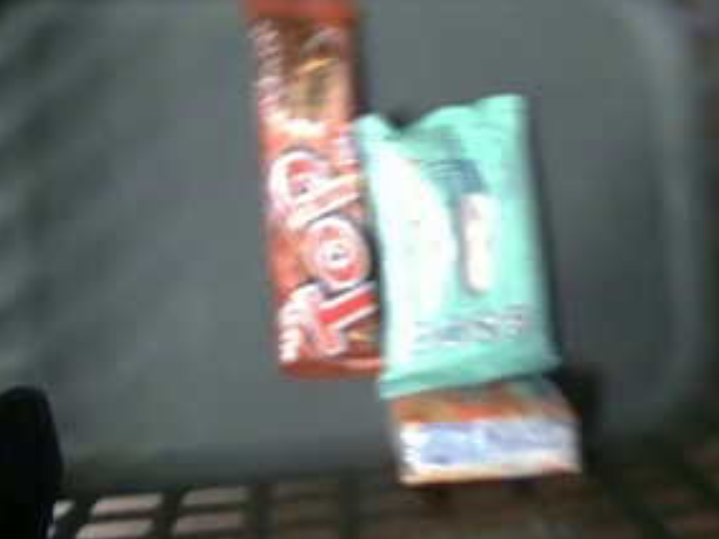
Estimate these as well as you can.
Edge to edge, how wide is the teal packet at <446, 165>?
Looks like 7.5 centimetres.
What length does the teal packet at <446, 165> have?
About 12.6 centimetres, I think.
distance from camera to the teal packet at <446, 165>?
Close to 38.1 centimetres.
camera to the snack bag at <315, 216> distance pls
Depth: 36.6 centimetres.
